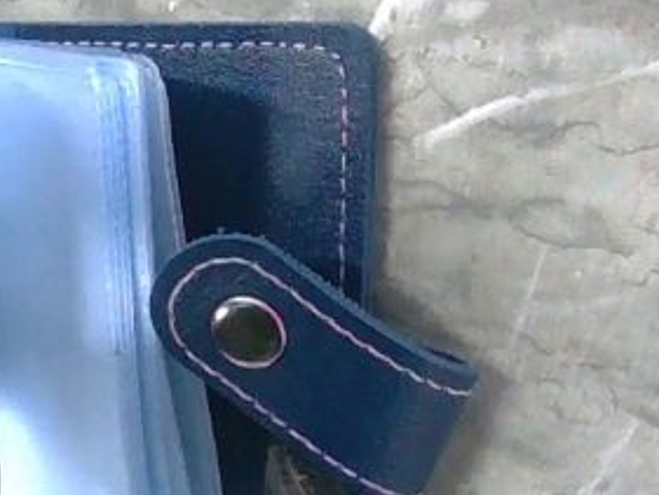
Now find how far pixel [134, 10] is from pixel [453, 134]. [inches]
About 2 in.
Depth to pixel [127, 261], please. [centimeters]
About 13 cm.
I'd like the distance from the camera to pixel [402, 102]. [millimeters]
About 131 mm.
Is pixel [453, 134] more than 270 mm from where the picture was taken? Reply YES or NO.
NO.
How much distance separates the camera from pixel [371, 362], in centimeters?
About 12 cm.
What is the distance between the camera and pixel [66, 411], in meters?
About 0.15 m.
